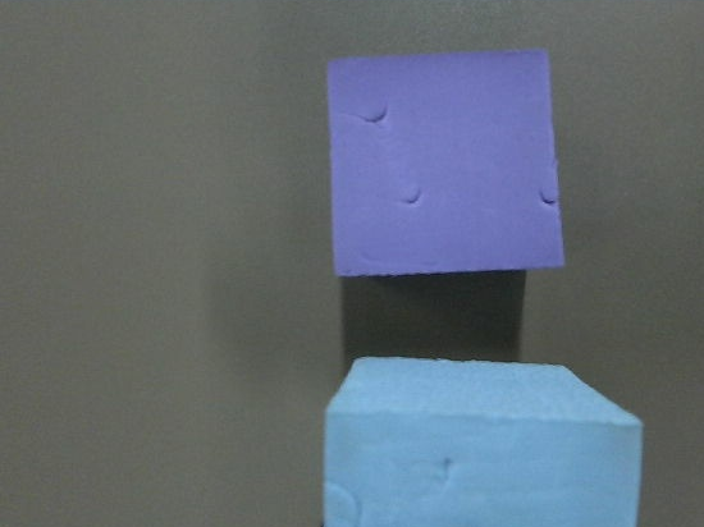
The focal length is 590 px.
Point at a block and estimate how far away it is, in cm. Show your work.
Pixel: (442, 445)
Edge pixels: (325, 446), (640, 446)
Size in pixels = 640 - 325 = 315 px
Real size ≈ 6.5 cm
Distance from the camera = focal length * real size / size in pixels = 590 * 6.5 / 315 = 12.2 cm
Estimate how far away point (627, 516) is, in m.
0.120
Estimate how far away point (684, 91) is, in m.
0.218
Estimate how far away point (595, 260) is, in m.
0.215
